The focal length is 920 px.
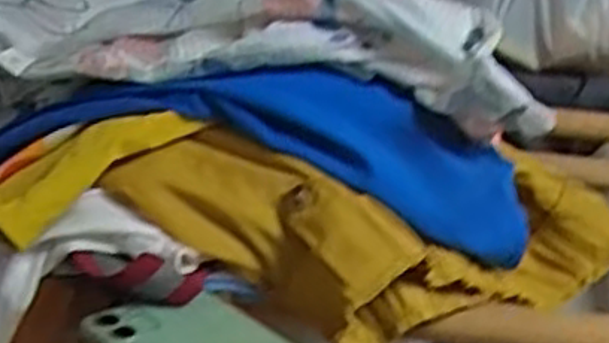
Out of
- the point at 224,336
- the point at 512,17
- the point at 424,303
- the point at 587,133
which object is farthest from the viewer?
the point at 512,17

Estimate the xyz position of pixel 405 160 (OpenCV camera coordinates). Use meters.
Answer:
(0.058, -0.006, 0.537)

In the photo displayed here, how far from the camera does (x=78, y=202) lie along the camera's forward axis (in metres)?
0.50

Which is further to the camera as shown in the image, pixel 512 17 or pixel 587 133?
pixel 512 17

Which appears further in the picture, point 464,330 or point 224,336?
point 464,330

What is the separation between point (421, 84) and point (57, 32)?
0.24 meters

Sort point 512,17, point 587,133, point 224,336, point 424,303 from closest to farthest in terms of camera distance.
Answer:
1. point 224,336
2. point 424,303
3. point 587,133
4. point 512,17

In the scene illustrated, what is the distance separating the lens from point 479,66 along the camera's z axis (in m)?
0.51

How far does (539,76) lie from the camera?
106.4cm

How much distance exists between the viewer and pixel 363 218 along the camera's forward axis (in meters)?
0.49

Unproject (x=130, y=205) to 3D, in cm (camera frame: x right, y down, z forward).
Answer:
(-9.9, 1.9, 52.0)

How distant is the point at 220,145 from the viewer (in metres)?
0.54

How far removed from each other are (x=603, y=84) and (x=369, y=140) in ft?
2.03

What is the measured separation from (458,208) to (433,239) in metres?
0.02

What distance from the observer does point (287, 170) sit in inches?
20.42

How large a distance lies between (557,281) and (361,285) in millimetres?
204

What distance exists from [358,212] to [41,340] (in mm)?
203

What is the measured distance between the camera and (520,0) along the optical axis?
1.06 meters

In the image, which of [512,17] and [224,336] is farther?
[512,17]

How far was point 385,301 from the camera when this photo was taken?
0.50 metres

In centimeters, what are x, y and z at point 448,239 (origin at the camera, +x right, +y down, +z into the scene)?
(8.4, 4.0, 54.2)

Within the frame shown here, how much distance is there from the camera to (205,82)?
1.784ft

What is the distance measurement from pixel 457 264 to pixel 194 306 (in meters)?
0.16
